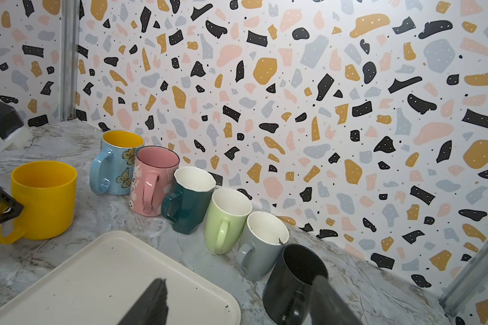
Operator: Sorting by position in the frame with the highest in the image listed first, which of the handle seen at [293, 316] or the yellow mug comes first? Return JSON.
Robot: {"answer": "the yellow mug"}
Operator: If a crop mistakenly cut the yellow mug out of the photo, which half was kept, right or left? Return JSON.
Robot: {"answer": "right"}
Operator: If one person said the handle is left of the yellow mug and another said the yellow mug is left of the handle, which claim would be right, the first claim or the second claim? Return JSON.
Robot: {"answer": "the second claim"}
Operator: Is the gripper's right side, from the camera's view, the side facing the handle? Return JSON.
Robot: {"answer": "yes"}
